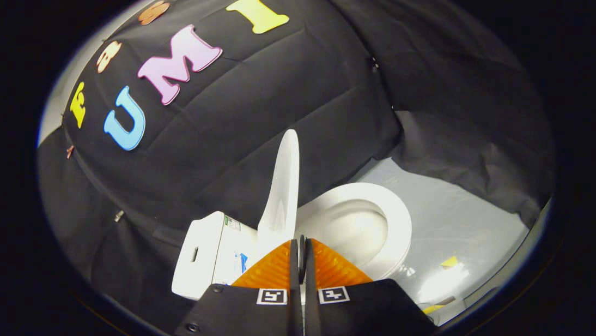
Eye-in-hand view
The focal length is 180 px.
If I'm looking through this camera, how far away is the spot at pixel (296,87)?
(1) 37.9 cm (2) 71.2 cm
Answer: (2) 71.2 cm
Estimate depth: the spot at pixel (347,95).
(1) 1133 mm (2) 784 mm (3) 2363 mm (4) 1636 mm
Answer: (2) 784 mm
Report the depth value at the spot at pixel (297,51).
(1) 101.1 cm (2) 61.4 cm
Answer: (2) 61.4 cm
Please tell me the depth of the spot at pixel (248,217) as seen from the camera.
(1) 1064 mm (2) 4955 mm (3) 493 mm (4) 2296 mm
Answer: (1) 1064 mm
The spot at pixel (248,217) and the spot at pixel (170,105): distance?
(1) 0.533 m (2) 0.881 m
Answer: (2) 0.881 m
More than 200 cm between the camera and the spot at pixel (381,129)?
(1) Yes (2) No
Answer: (2) No
